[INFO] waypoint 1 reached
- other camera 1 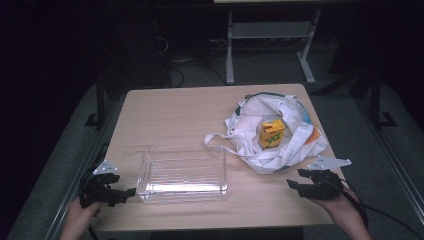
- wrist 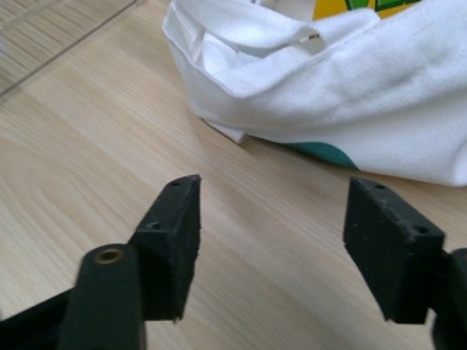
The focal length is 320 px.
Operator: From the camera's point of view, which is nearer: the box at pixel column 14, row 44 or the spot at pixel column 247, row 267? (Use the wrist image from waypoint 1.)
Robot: spot at pixel column 247, row 267
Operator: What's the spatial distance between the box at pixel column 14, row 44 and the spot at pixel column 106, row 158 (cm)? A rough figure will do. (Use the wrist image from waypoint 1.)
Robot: 13
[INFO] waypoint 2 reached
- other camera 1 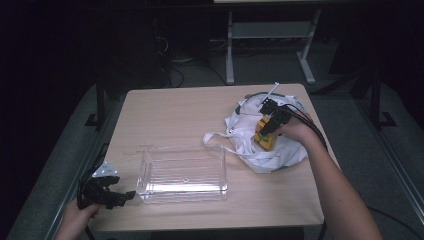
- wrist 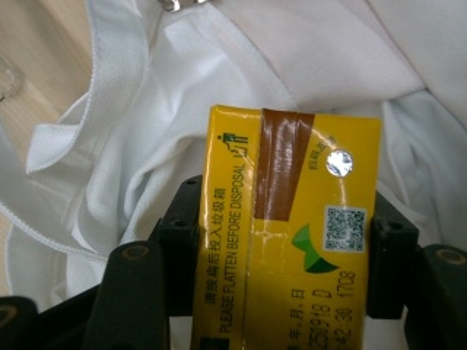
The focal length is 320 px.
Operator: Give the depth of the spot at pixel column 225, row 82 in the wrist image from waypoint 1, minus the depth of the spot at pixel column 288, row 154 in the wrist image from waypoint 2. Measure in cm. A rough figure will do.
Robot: 8
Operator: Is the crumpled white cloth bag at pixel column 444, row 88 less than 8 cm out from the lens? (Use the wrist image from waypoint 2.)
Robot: No.
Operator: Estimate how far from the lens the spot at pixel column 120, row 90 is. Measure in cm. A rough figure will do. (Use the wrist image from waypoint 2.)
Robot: 13
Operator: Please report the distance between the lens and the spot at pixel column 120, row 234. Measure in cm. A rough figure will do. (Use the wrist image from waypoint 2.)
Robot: 17
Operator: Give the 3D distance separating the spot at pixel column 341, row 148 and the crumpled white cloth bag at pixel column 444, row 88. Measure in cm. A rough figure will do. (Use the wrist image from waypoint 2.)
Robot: 12
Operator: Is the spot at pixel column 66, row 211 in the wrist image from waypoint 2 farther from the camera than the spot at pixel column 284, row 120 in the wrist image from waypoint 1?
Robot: Yes.
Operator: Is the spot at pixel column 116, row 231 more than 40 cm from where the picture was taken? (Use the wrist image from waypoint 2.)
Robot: No.
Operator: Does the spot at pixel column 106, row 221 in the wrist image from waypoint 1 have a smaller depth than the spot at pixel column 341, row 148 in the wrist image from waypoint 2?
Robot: No.
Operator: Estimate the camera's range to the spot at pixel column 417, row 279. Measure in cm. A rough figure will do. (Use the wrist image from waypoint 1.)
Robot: 7
